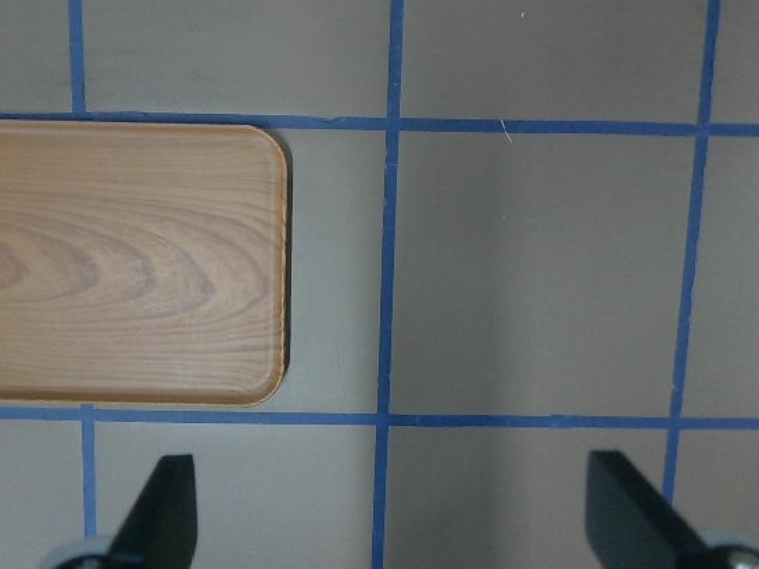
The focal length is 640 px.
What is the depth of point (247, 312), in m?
0.518
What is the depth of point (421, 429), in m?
0.532
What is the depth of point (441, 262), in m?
0.515
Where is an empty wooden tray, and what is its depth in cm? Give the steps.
Pixel: (92, 257)
Edges: (87, 402), (91, 123)
Apparent size = √((91 − 87)² + (402 − 123)²) = 279 px
Actual size ≈ 22.6 cm
Distance = focal length × actual size / apparent size = 640 × 22.6 / 279 = 51.8 cm
